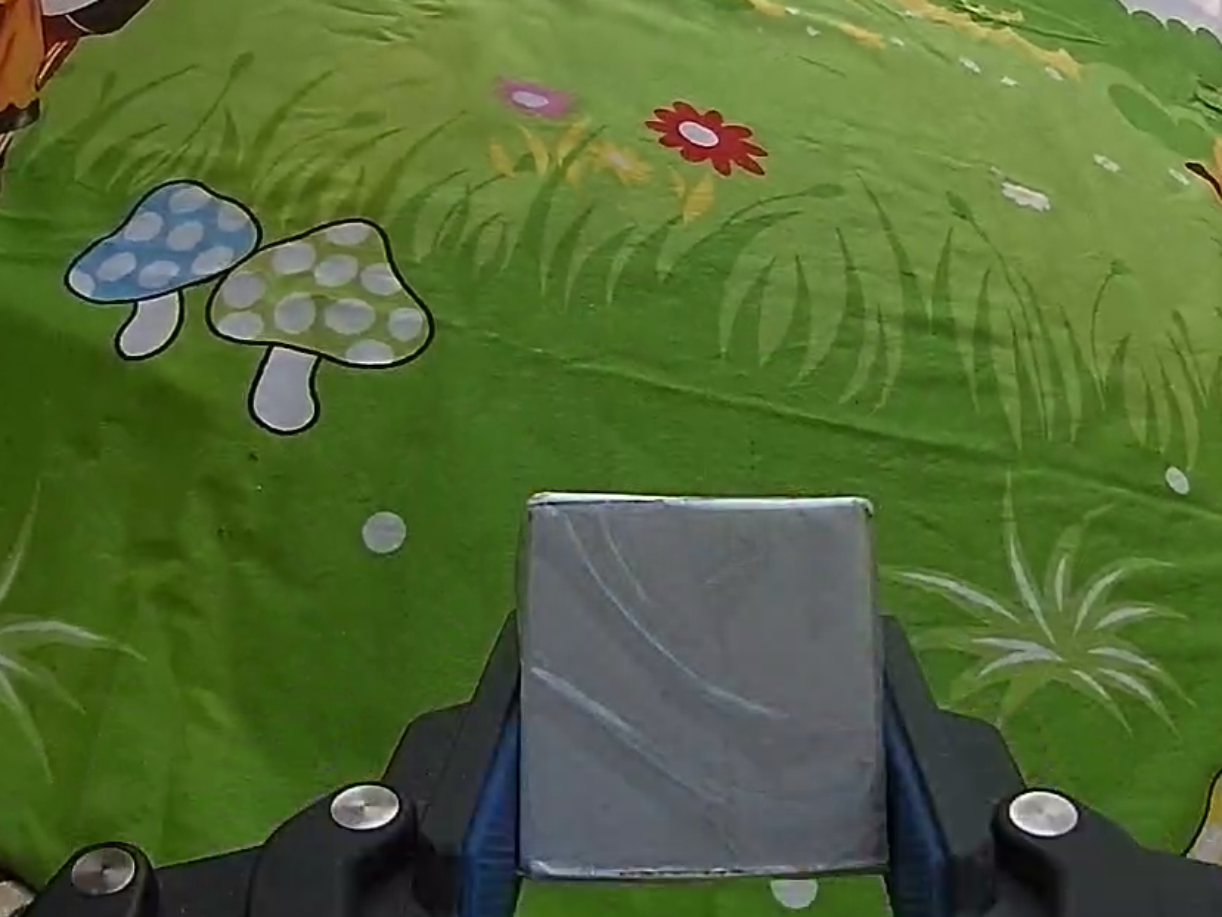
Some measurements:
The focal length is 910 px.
Prompt: depth check: the green cartoon cloth vs the small square grey-white box, which is farther
Answer in a sentence.
Response: Between the green cartoon cloth and the small square grey-white box, the object deeper in the scene is the green cartoon cloth.

Prompt: Looking at the picture, what's the actual width of the small square grey-white box? In metres, please. Answer in a sentence.
Response: Side to side, the width of the small square grey-white box is about 0.038m.

Prompt: Straight-line distance, the green cartoon cloth at column 390, row 107 to the small square grey-white box at column 701, row 640? In metres, please. Answer in a sentence.
Response: The straight-line distance between the green cartoon cloth at column 390, row 107 and the small square grey-white box at column 701, row 640 is 0.229m.

